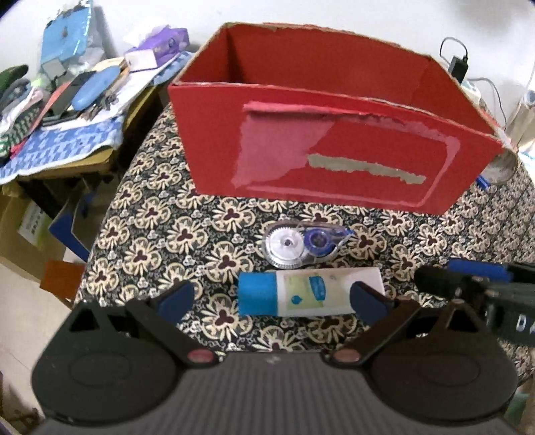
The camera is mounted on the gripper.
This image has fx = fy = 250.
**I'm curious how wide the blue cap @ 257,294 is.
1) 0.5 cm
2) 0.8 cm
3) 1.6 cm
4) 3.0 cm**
4)

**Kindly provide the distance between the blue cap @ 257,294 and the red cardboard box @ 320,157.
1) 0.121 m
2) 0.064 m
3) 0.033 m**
1)

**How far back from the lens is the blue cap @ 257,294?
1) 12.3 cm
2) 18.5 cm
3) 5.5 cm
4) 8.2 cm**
2)

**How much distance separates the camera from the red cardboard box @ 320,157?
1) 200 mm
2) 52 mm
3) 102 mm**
1)

